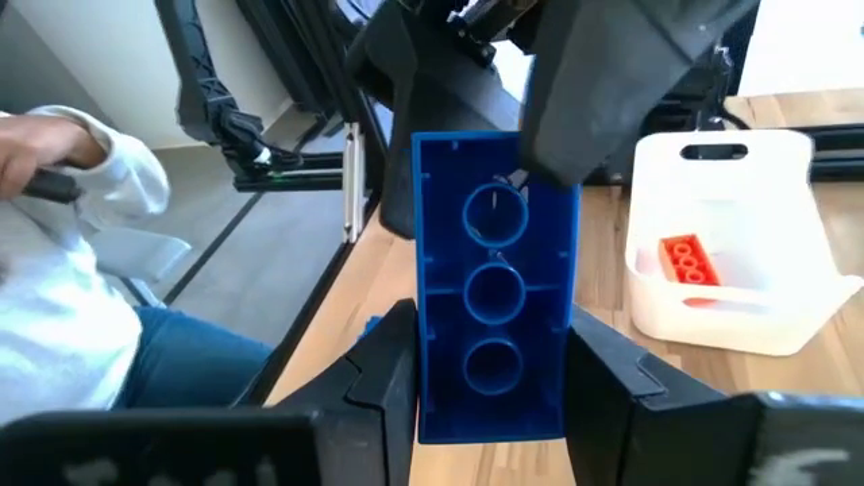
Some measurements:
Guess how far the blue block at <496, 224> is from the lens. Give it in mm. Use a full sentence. The estimated depth of the blue block at <496, 224> from the camera is 89 mm.
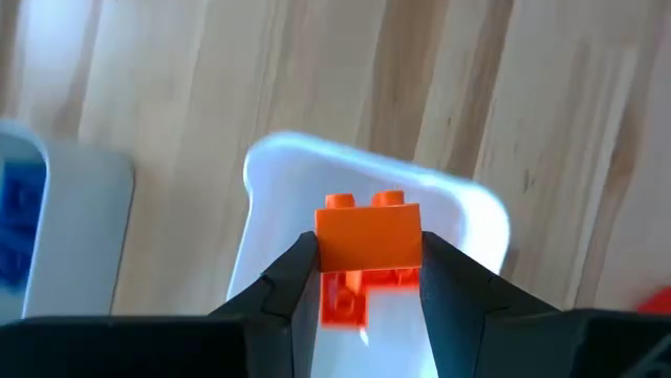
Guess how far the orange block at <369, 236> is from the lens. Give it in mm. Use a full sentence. The estimated depth of the orange block at <369, 236> from the camera is 98 mm.
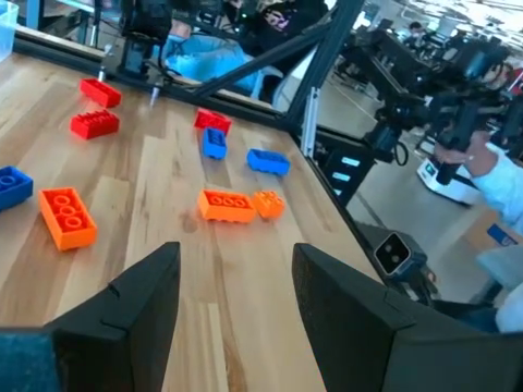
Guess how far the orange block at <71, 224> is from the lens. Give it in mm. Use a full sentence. The estimated depth of the orange block at <71, 224> from the camera is 320 mm.
